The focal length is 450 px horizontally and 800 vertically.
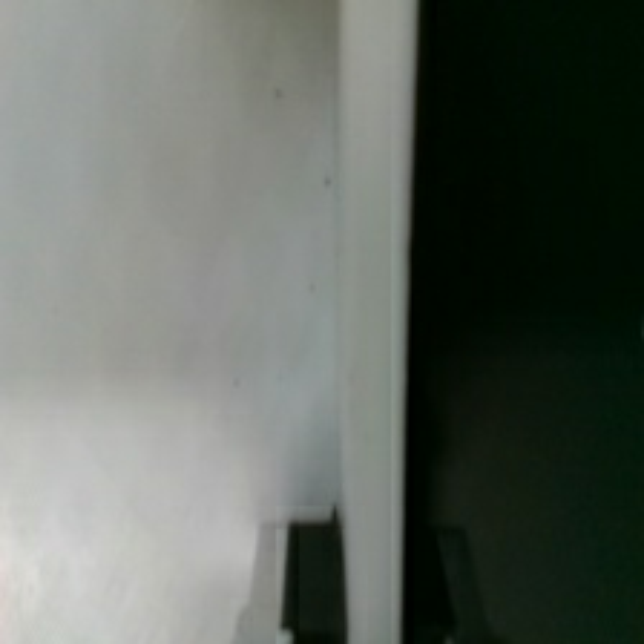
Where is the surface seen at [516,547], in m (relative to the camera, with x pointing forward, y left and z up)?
(0.074, -0.031, -0.021)

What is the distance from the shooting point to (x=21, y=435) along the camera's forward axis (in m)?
0.066

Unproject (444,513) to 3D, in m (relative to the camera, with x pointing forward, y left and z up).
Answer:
(0.073, -0.019, -0.018)

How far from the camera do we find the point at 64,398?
6.6cm

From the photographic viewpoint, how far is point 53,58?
2.25 inches

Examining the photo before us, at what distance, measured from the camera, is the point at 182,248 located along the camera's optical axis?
2.43 inches

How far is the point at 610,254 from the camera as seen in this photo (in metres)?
0.065

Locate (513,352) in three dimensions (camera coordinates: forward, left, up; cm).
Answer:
(6.8, -2.8, -0.3)

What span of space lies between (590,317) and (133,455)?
6.8cm

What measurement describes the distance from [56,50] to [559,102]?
0.214ft

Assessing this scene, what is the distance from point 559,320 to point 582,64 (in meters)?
0.020

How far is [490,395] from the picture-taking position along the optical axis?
6.9cm

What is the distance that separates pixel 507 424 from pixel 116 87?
0.061m

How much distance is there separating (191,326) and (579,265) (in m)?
0.055

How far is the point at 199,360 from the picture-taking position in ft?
0.212

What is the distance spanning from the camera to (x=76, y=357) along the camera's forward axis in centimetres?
6.4

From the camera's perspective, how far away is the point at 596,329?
0.220 feet

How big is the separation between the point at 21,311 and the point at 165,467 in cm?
2.3
